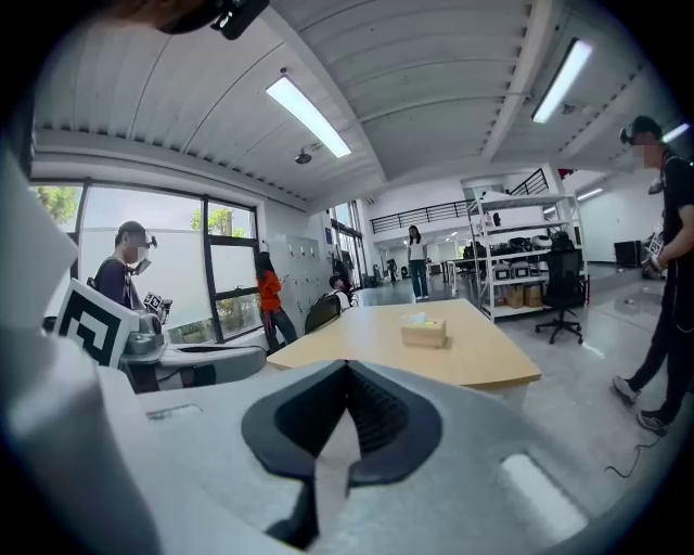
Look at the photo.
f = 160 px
- I want to know how far the spot at 262,176 is from the camera. (Unit: m) Leave out the unit.
= 2.12
- Out of the spot at 285,304 and the spot at 300,228, which is closer in?
= spot at 285,304
- Looking at this photo, is the spot at 324,152 farther from the camera than the spot at 317,260?
= no
- Work out how far the spot at 315,160 is from the camera's viewpoint. (Unit: m) Leave out the unit.
= 2.08
- Give me the depth of the spot at 211,337. (Unit: m) Leave out the unit.
= 1.73
- Estimate how far the spot at 300,228 lies from the spot at 285,304 in the physical scene. (Unit: m) Leave out the unit.
= 1.64
- Report the point-to-point distance between the spot at 262,176 and the spot at 324,152. (Unit: m) Leave out the unit.
= 1.03
